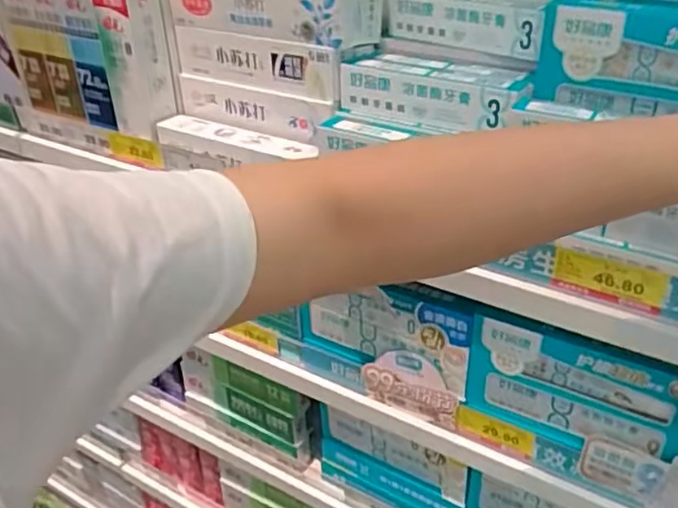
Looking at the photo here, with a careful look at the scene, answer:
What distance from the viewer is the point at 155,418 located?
1050 millimetres

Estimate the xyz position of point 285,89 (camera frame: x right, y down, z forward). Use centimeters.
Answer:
(-5.8, -18.3, 70.5)

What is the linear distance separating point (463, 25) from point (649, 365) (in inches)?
15.36

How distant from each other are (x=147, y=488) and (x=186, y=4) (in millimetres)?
913

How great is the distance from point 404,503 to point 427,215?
0.58 meters

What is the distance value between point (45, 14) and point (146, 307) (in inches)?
25.47

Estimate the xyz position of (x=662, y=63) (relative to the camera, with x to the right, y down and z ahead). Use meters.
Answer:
(0.280, -0.165, 0.520)

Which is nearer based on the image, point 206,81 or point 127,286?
point 127,286

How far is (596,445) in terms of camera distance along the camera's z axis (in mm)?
596

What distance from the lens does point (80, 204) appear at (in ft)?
0.94

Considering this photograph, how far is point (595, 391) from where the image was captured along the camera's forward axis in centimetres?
58.2

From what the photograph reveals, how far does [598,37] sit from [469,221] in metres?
0.28

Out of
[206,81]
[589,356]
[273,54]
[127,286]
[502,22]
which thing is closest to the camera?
[127,286]

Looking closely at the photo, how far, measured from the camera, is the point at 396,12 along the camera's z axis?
705 millimetres

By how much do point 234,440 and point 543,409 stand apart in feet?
1.74

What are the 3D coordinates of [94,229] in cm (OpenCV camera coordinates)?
(-10.7, -1.1, 28.3)

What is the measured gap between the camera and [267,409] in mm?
908

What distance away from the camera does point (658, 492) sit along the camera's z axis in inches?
22.60

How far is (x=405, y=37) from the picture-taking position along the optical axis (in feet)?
2.32

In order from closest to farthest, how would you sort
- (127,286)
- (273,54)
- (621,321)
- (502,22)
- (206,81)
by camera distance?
(127,286) < (621,321) < (502,22) < (273,54) < (206,81)

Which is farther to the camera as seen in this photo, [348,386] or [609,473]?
[348,386]

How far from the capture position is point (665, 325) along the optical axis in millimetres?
495
